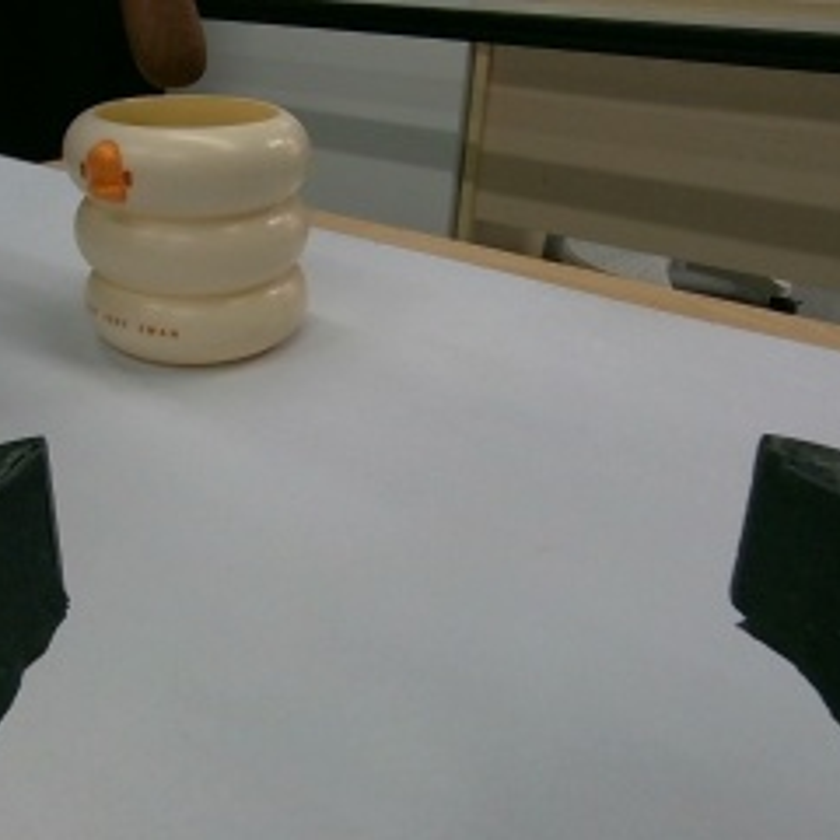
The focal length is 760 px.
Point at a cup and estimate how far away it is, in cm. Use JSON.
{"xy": [190, 229], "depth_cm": 30.1}
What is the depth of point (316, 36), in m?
1.545
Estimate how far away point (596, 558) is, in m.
0.236
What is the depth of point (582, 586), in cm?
22.5
